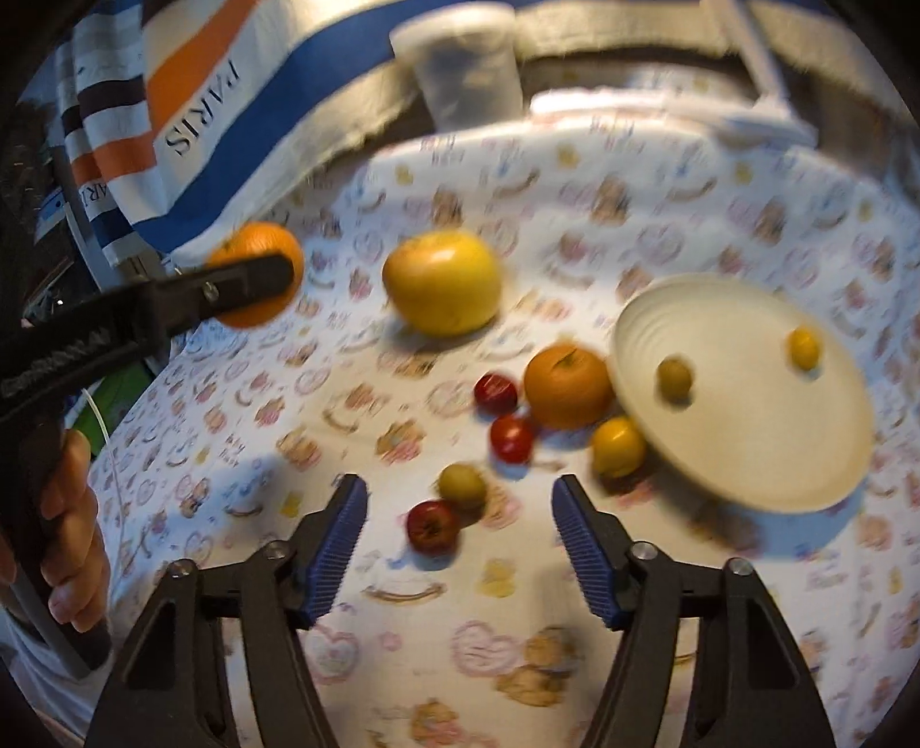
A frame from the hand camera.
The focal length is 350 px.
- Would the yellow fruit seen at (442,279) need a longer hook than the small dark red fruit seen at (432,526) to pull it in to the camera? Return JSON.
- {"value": "yes"}
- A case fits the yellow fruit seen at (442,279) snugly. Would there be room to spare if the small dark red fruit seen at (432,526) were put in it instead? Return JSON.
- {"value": "yes"}
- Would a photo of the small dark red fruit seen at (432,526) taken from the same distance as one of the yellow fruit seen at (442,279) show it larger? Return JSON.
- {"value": "no"}
